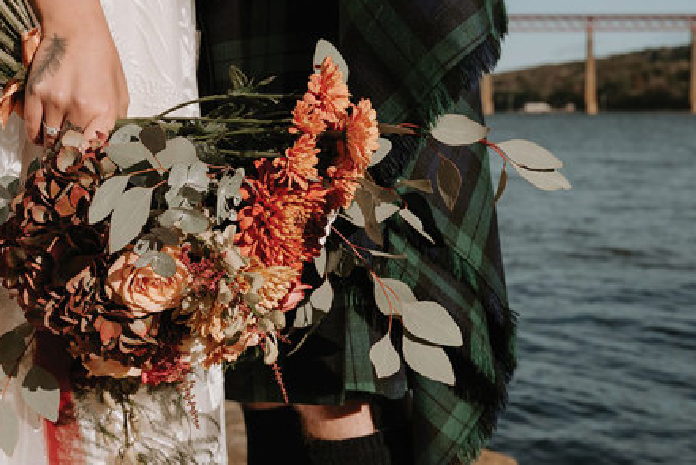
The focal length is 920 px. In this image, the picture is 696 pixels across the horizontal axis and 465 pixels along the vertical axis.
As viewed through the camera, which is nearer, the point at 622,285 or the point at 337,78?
the point at 337,78

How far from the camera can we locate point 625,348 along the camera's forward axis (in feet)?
22.7

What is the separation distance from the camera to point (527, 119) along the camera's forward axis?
218 feet

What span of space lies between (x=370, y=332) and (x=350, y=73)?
318mm

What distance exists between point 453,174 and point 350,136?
18cm

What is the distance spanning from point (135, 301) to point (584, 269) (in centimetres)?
993

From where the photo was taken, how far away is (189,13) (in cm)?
117

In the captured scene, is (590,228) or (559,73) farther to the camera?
(559,73)

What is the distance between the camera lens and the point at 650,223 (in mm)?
14269

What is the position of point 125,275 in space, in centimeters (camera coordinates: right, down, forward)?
(-20, 4, 83)

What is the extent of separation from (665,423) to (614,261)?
5.67 meters

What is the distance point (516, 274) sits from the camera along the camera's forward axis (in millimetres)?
10118

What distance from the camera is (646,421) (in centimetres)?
541

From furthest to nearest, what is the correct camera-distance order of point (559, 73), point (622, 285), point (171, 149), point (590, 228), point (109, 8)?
1. point (559, 73)
2. point (590, 228)
3. point (622, 285)
4. point (109, 8)
5. point (171, 149)

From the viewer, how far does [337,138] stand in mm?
888

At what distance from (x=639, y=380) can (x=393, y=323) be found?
5433 mm

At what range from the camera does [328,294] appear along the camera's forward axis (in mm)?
1053

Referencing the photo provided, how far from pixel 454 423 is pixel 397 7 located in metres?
0.53

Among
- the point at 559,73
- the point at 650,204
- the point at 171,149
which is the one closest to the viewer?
the point at 171,149

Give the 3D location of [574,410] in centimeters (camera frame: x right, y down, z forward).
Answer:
(136, 107, 554)

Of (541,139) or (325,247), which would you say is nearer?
(325,247)

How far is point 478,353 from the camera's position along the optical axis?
3.87ft

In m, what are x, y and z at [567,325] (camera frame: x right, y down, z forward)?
(1.84, 0.77, 7.71)
